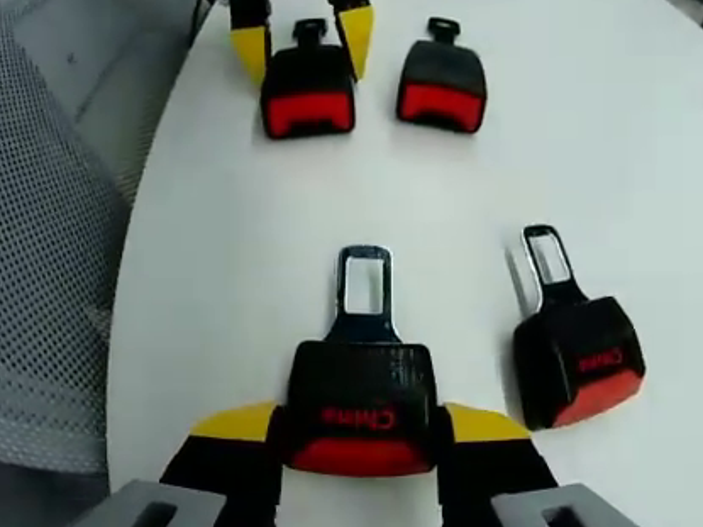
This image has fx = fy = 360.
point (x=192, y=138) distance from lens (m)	0.20
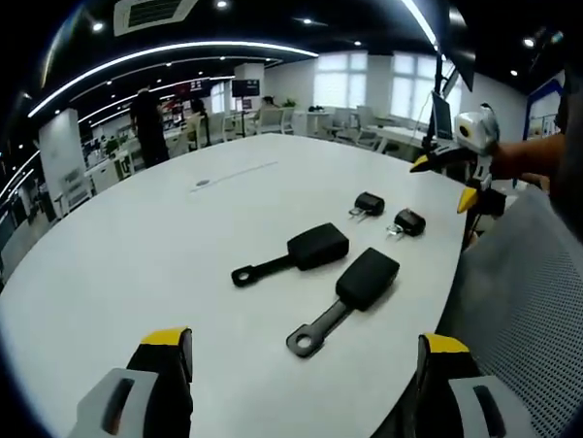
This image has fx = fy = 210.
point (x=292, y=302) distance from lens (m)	0.22
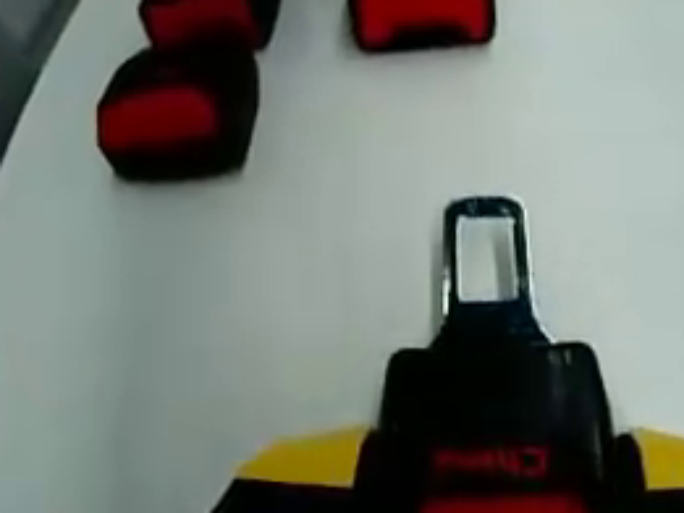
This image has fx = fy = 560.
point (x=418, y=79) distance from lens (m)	0.19
